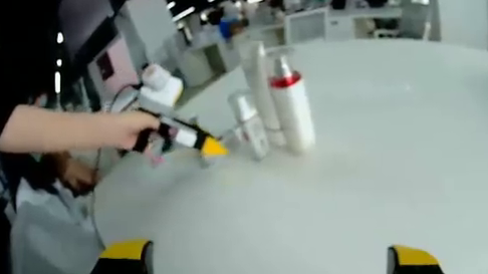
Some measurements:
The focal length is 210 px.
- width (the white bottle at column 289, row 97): 4.9 cm
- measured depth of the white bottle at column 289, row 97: 28.7 cm
